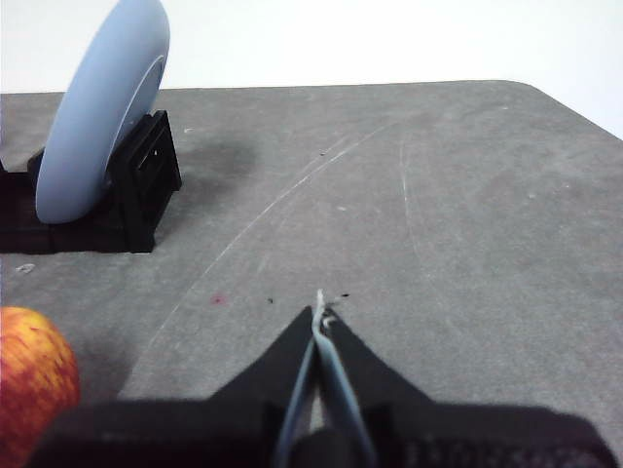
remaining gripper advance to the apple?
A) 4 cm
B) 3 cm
A) 4 cm
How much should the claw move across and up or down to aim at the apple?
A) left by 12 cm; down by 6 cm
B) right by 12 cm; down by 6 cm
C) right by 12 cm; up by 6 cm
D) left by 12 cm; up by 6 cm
A) left by 12 cm; down by 6 cm
